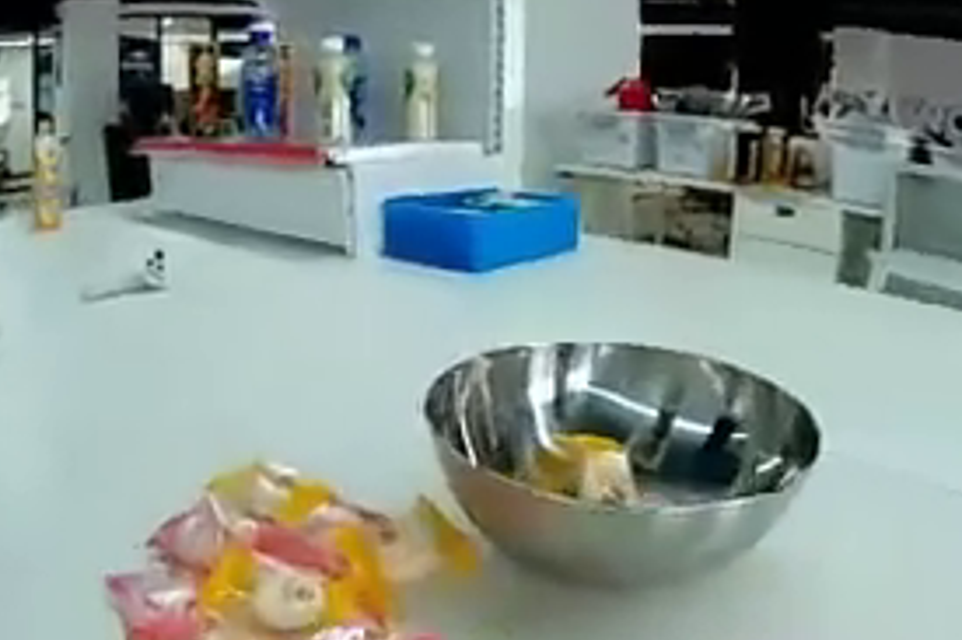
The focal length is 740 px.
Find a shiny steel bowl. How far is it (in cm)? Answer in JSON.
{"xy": [718, 438], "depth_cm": 38.2}
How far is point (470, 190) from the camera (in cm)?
125.6
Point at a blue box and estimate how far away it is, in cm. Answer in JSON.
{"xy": [446, 229], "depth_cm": 103.8}
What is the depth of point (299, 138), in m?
1.333
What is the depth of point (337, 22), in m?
1.404
